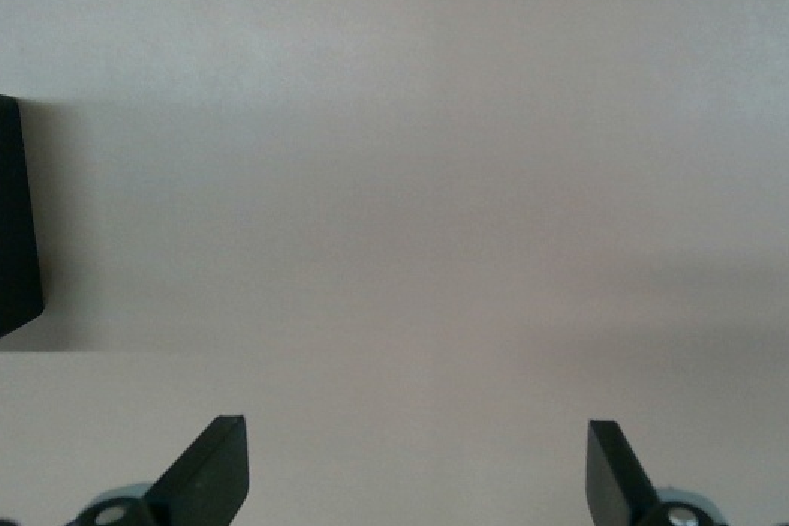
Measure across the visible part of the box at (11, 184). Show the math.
Physical size ≈ 22.2 cm
Opposite edges: (11, 98), (11, 331)
Size in the image = 331 − 98 = 233 px
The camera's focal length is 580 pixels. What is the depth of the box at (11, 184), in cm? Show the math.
Depth = focal length × physical size / size in the image = 580 × 22.2 / 233 = 55.3 cm
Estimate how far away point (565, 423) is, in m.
0.60
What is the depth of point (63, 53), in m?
0.56
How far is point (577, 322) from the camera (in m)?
0.59
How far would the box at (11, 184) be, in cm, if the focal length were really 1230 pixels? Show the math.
Depth = focal length × physical size / size in the image = 1230 × 22.2 / 233 = 117.2 cm
